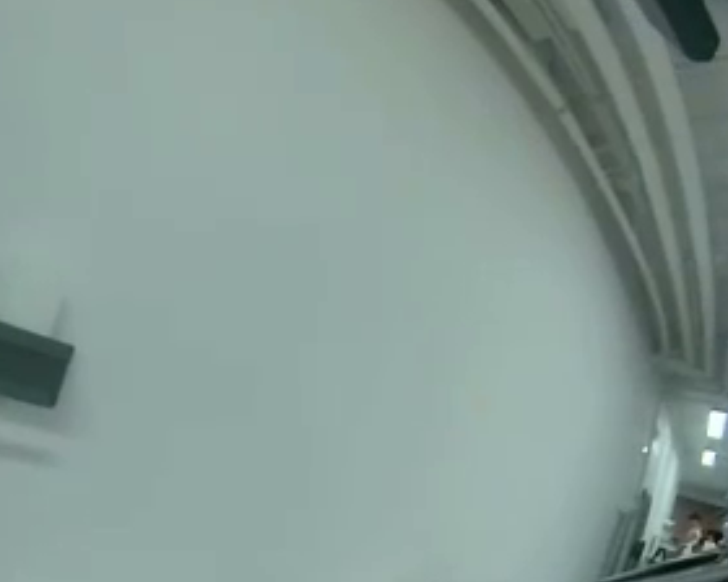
range to the point at (510,224):
4 feet
the point at (435,432) to the black bracket @ (6,354) depth separation:
2 feet
3D distance between the black bracket @ (6,354) and the point at (435,432):
3 feet
lens-to-point at (672,448) distance:
12 feet
lens-to-point at (495,536) distance:
4 feet
depth to the point at (638,336):
9 feet
farther from viewpoint the point at (588,172) vs the point at (547,404):
the point at (588,172)
point-to-point distance the point at (672,448)–the point at (510,224):
14 feet
